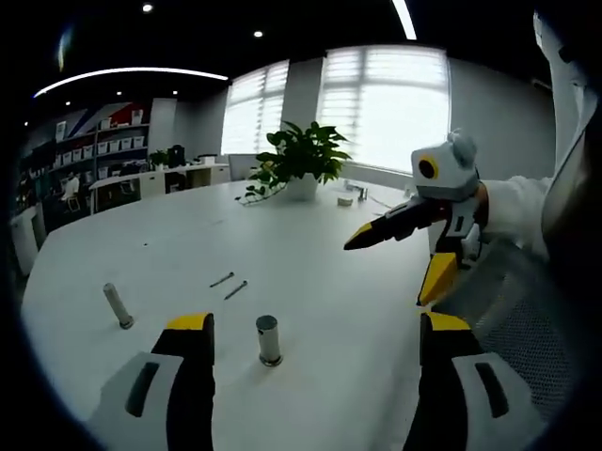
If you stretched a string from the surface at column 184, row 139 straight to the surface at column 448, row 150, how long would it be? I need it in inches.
233.2
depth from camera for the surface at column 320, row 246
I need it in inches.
18.5
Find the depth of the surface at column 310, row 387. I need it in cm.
15.4
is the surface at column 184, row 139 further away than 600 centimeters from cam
no
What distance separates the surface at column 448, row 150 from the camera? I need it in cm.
16.3
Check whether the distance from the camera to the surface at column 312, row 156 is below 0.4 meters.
no
